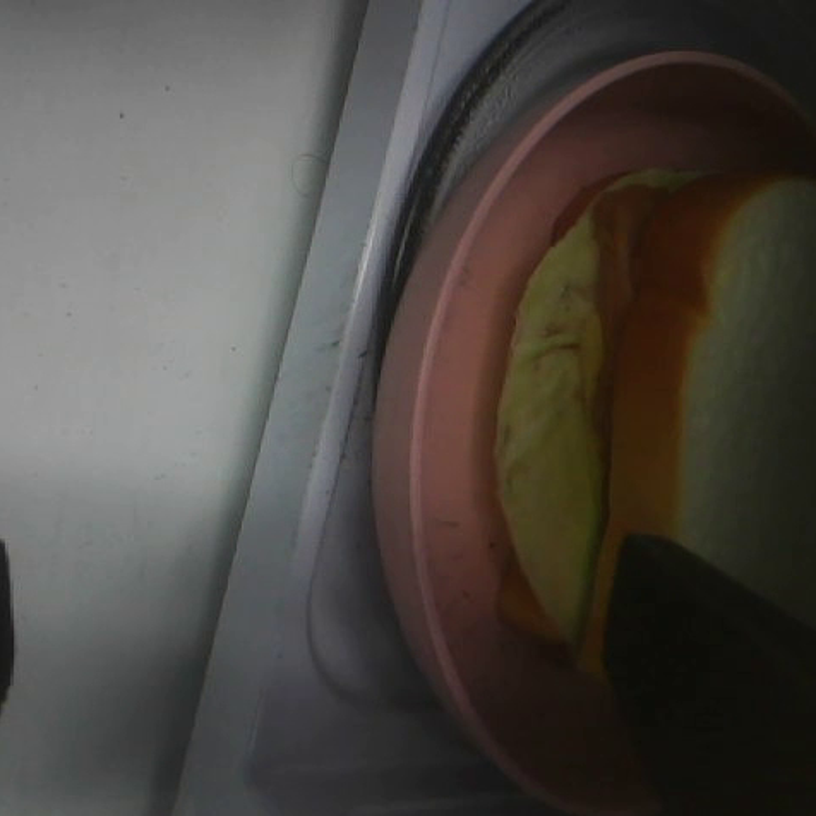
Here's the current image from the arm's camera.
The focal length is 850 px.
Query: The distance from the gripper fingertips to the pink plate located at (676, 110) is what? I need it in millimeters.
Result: Approximately 186mm.
